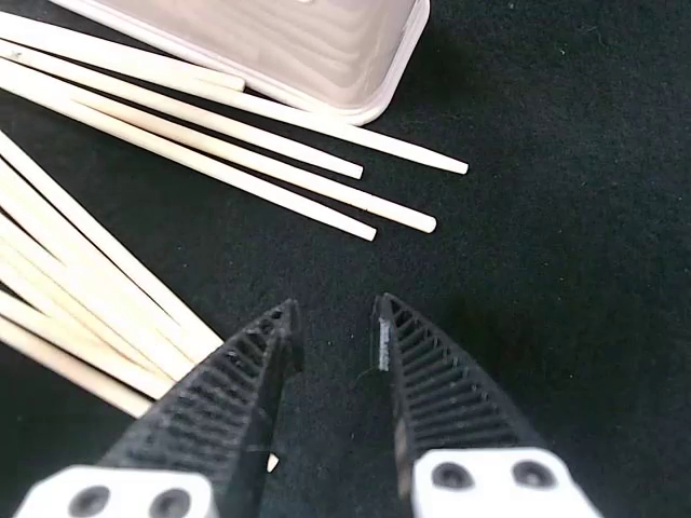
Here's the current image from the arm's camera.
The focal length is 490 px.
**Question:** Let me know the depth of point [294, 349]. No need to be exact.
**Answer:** 0.13 meters

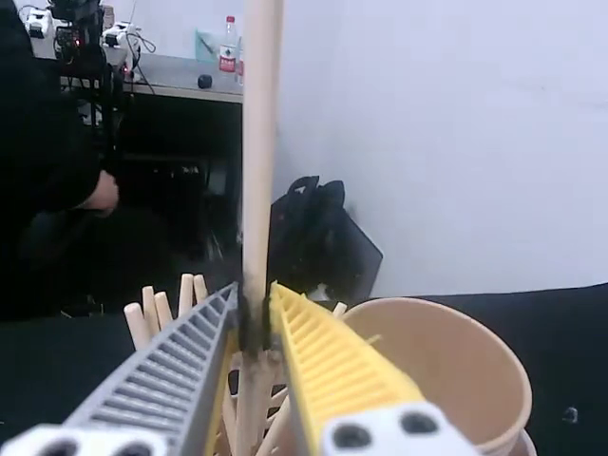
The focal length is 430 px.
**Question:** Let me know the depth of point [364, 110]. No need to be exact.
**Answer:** 1.13 meters

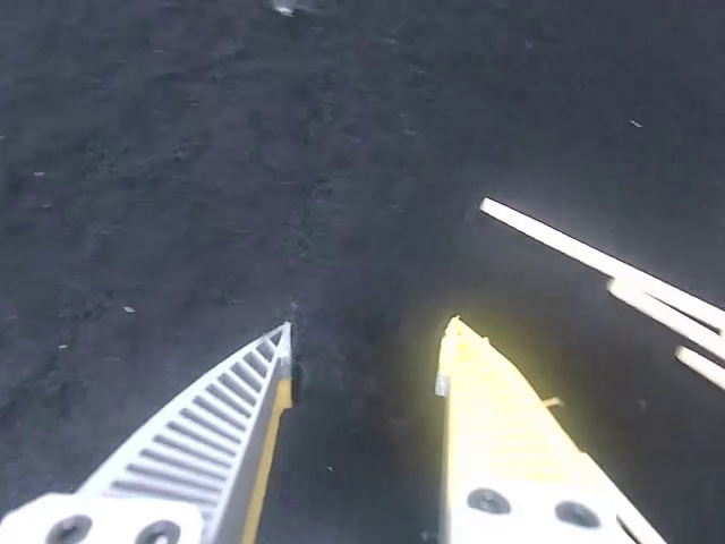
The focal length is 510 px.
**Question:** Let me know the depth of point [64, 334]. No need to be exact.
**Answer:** 0.16 meters

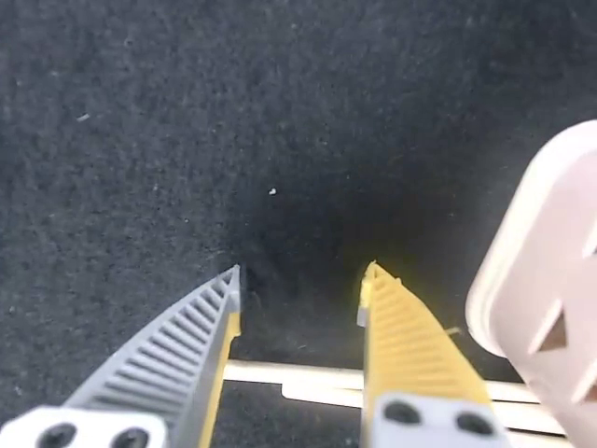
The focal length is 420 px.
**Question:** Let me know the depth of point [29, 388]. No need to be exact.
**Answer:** 0.14 meters

